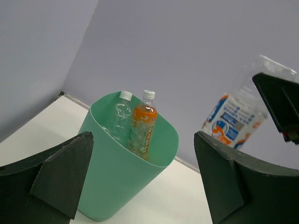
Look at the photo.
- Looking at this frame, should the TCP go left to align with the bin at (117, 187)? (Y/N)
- Y
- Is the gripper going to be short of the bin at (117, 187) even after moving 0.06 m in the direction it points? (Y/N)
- N
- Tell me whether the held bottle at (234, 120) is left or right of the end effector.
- right
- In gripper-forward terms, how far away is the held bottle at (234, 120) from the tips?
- 7.8 cm
